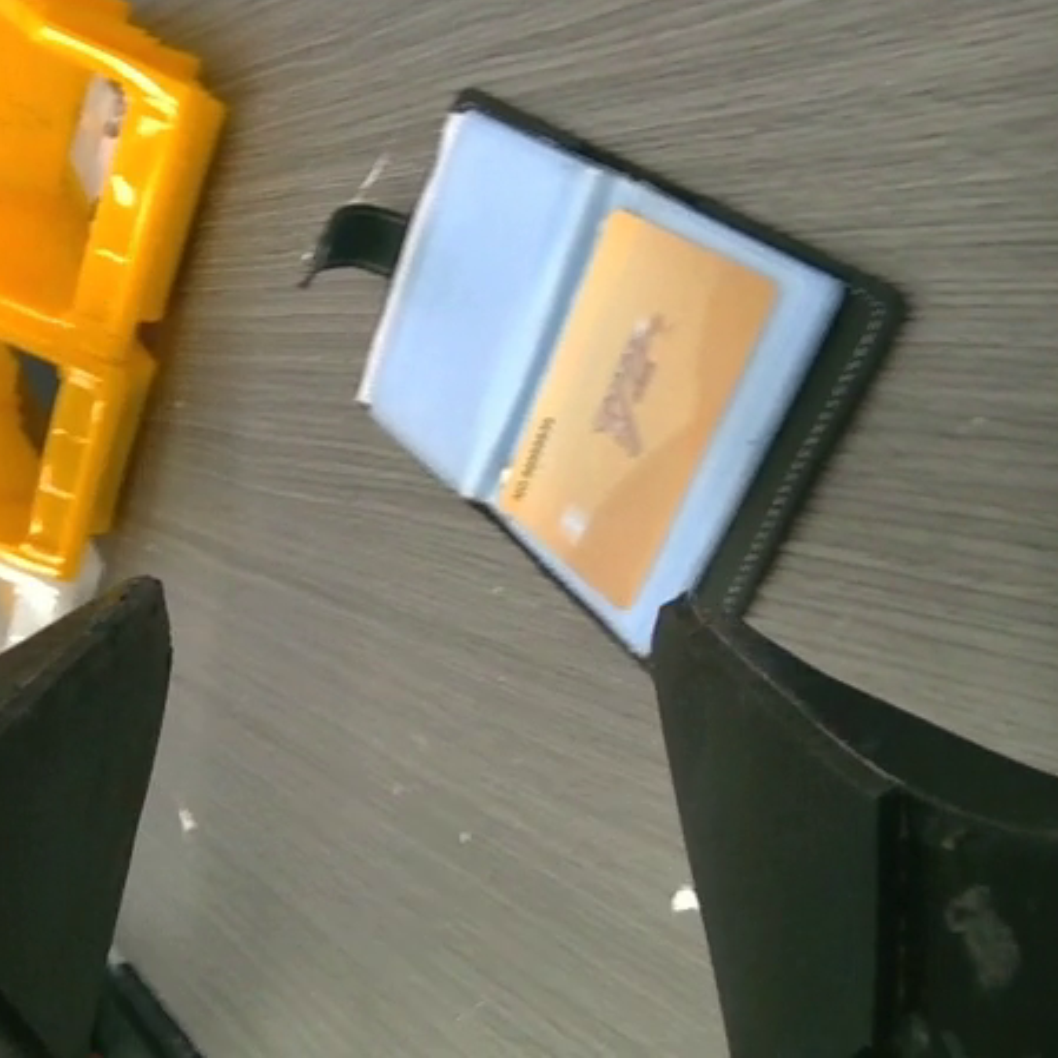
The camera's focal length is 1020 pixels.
[INFO] the card holder at column 627, row 352 measured width: 9.9 cm
[INFO] true length of the tan credit card at column 670, row 309: 8.5 cm
